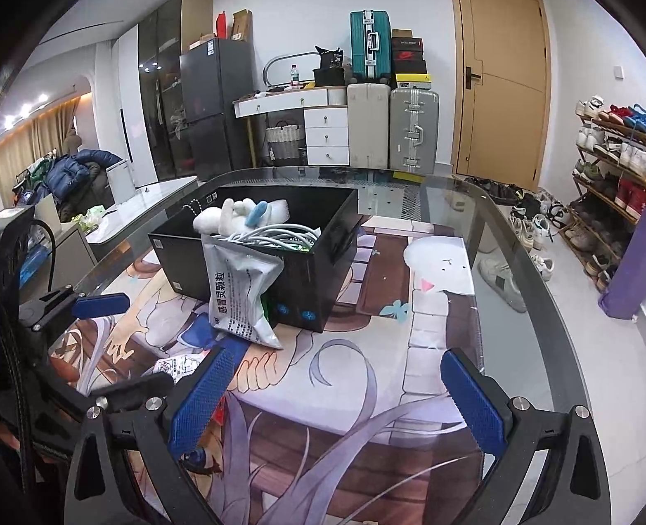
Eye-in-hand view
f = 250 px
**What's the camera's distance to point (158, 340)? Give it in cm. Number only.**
19.2

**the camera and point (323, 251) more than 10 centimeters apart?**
Yep

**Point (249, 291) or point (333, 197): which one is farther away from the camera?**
point (333, 197)

